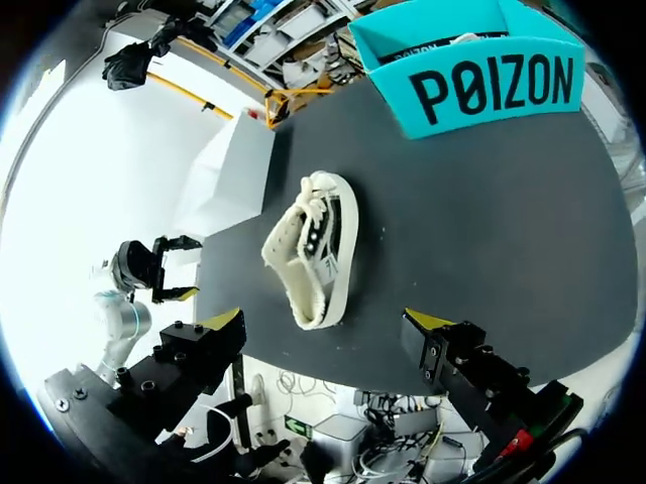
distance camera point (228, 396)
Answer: Around 1.400 m.
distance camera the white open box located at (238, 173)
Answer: Around 0.485 m.
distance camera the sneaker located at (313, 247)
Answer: Around 0.288 m.
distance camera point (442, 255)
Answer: Around 0.252 m.
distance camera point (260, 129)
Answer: Around 0.565 m.
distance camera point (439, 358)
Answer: Around 0.060 m.
